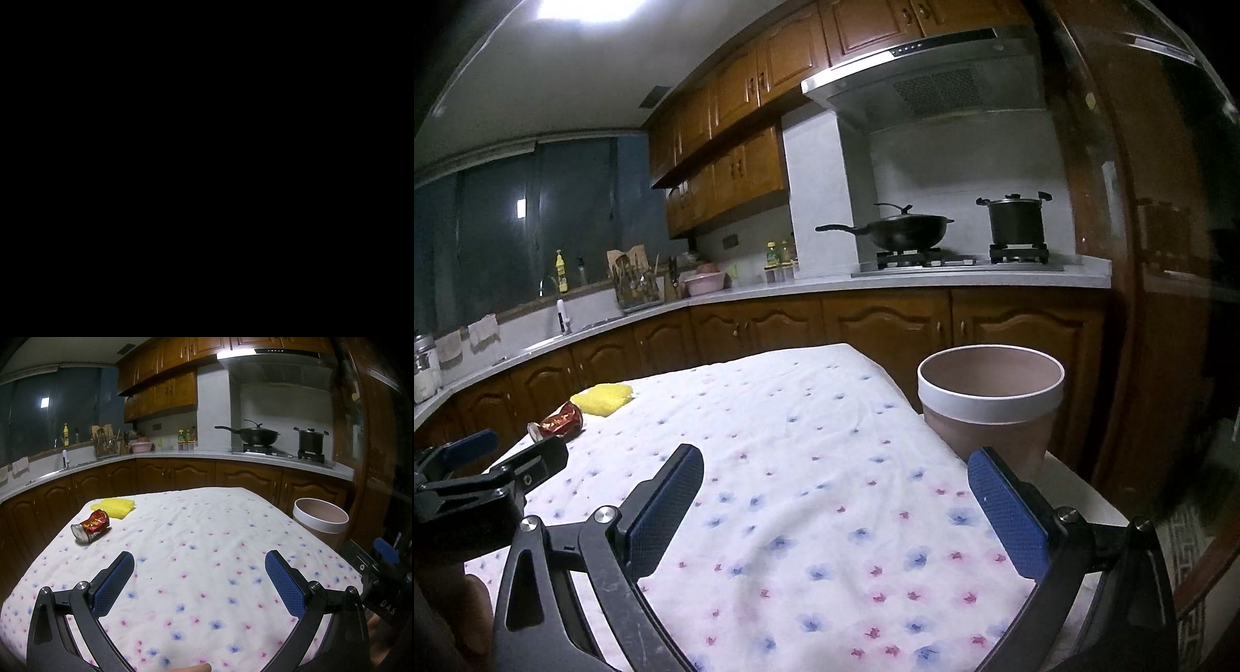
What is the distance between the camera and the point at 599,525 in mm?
55

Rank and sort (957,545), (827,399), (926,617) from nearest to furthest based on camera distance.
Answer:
(926,617) → (957,545) → (827,399)

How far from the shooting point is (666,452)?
32.2 cm

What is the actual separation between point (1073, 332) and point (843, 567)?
826 millimetres

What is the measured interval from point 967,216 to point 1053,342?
0.762 m

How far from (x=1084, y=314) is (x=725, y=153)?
1.848 m

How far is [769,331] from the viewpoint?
4.229 ft

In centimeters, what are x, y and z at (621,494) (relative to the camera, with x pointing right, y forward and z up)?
(-21.1, 24.2, -14.0)

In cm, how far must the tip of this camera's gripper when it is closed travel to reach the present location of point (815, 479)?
14.6

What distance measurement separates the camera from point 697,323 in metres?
1.588

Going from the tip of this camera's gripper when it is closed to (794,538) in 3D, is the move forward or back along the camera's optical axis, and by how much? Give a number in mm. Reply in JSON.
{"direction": "forward", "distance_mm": 64}

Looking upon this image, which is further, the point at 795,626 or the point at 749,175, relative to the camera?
the point at 749,175

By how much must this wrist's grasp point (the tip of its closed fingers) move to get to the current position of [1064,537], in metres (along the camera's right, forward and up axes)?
(0.056, -0.076, -0.009)

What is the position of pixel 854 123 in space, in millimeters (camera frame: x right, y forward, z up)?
(98, 1198, 1080)

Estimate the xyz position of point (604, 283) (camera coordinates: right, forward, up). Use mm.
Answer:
(-1425, 1558, 440)

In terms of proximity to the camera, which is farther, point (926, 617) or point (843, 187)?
point (843, 187)

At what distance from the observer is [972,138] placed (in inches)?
41.58

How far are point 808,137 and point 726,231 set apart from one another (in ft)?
3.492

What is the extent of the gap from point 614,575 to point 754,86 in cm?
175.9

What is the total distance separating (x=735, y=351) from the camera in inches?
56.64

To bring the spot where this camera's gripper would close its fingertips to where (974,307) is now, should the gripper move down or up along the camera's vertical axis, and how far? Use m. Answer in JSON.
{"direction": "up", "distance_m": 0.167}

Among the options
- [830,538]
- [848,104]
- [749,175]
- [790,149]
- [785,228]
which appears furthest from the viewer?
[785,228]

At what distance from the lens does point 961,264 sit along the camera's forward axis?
3.143 ft

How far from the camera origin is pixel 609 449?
329mm

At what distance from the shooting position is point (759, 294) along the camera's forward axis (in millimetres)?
1255

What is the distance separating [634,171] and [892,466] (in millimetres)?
2588
